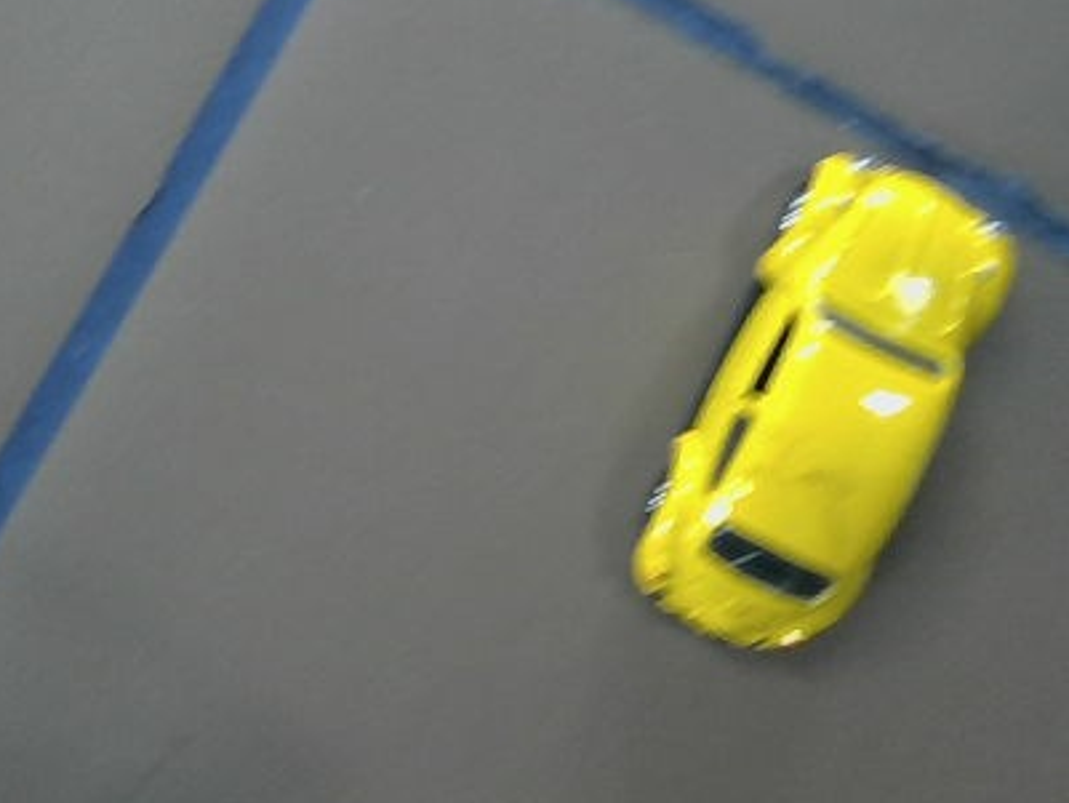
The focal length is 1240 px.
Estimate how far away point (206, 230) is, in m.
0.307
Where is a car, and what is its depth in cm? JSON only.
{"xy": [806, 449], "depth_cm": 28.1}
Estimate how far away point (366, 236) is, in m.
0.306
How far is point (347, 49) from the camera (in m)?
0.308
